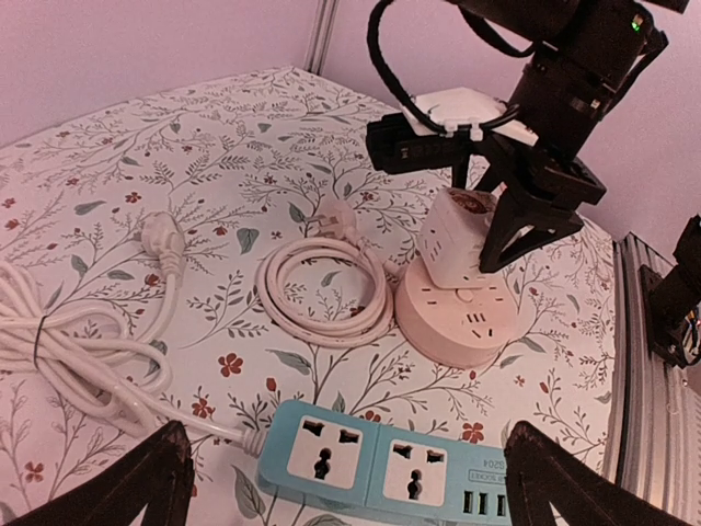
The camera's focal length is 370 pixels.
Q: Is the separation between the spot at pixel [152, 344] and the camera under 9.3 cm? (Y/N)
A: N
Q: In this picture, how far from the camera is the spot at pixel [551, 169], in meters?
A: I'd say 0.177 m.
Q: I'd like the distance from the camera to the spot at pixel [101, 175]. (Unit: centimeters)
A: Around 32.5 cm.
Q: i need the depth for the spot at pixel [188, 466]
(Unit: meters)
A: About 0.091 m.
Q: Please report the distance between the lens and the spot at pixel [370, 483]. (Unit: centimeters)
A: 16.3 cm or so.
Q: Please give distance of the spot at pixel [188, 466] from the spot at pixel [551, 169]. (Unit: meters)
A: Somewhere around 0.209 m.
